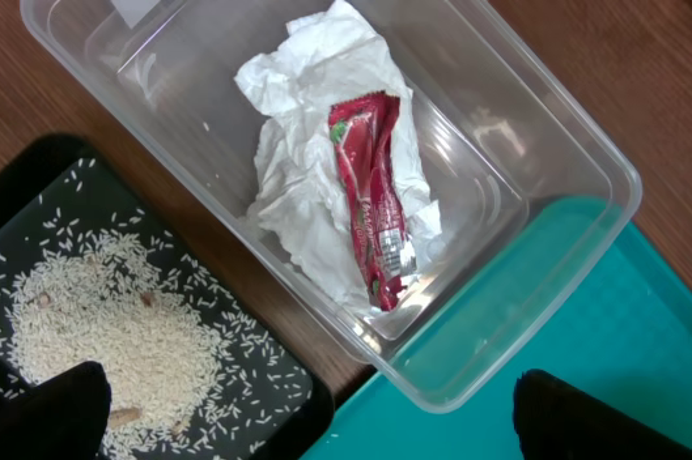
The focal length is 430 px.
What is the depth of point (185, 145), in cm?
31.2
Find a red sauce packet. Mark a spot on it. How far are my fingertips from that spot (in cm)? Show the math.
Where the fingertips would meet: pixel (310, 387), depth ≈ 9.5 cm
Red sauce packet: pixel (363, 118), depth ≈ 27.3 cm
Forward = object depth − fingertip depth = 27.3 − 9.5 = 17.8 cm
Right of the fingertips ≈ 3.2 cm
Down from the fingertips ≈ -11.0 cm
Total distance = √(forward² + right² + down²) = √(17.8² + 3.2² + (-11.0)²) = 21.2 cm
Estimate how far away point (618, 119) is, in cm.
35.9
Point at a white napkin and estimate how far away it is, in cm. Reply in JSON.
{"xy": [331, 65], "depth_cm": 28.9}
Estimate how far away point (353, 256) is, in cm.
28.0
